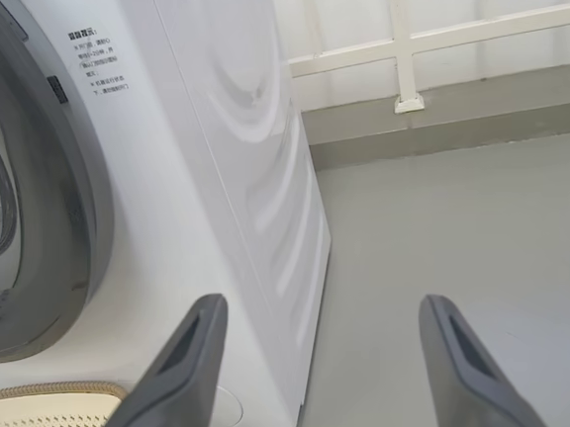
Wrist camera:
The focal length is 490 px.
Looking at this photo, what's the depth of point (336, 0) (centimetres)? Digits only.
111.1
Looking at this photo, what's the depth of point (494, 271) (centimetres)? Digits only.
73.9
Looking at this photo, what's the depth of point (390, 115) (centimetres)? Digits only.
119.6
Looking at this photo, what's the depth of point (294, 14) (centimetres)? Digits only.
113.6
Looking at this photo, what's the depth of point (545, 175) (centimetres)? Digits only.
94.8
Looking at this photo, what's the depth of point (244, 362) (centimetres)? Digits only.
50.2
